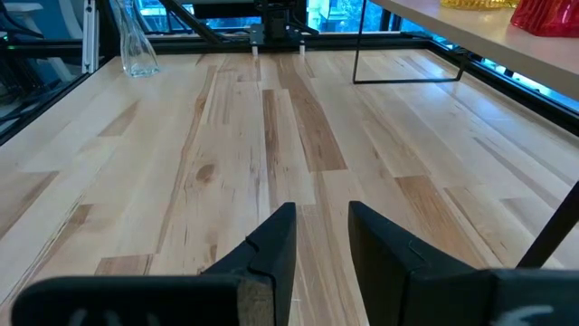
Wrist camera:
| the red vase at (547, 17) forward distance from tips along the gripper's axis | 13.8 centimetres |
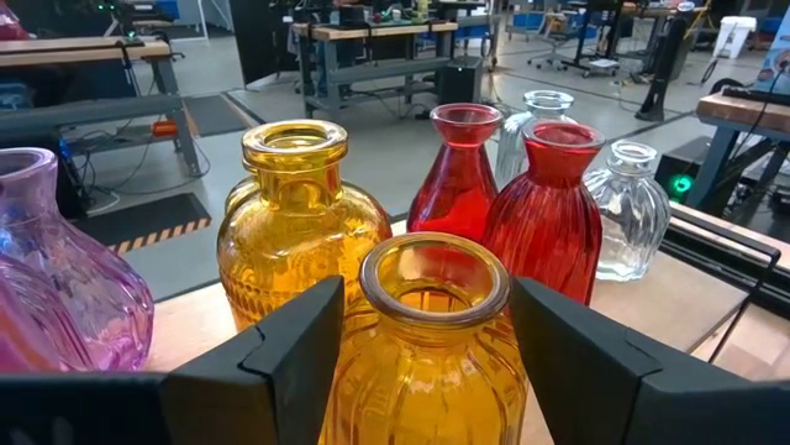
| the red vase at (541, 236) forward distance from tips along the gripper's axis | 7.9 centimetres |
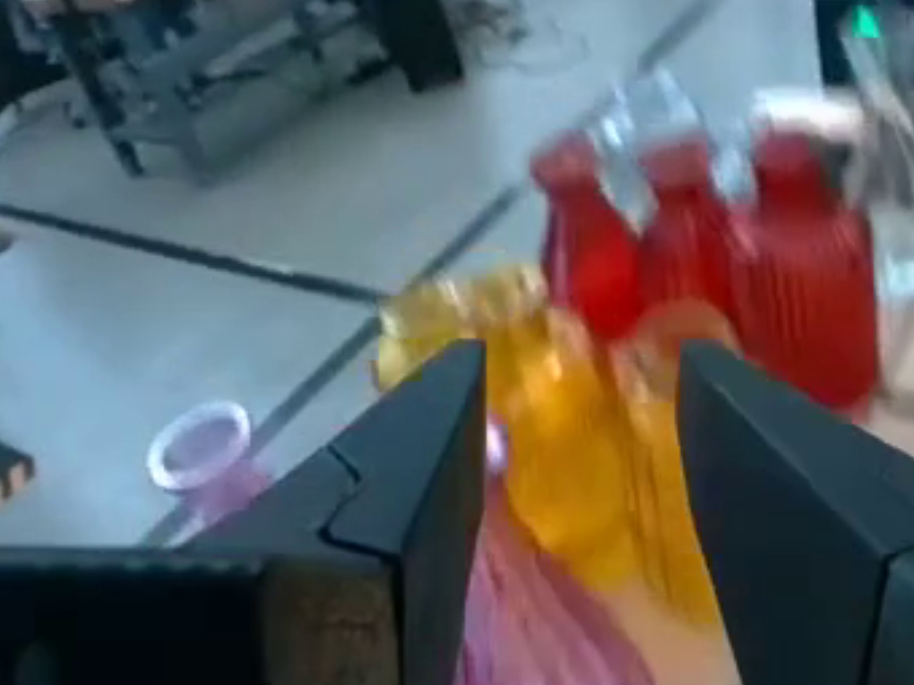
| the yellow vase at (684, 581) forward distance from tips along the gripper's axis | 14.7 centimetres |
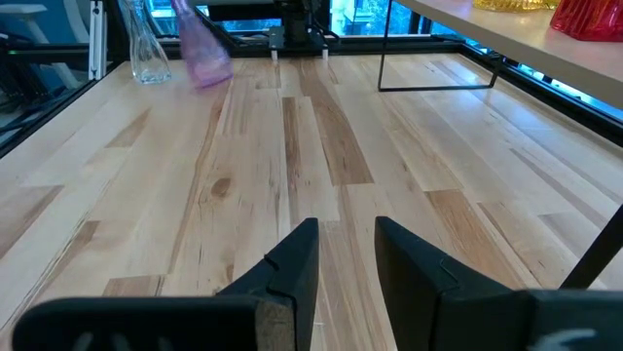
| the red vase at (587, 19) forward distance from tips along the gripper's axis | 14.0 centimetres |
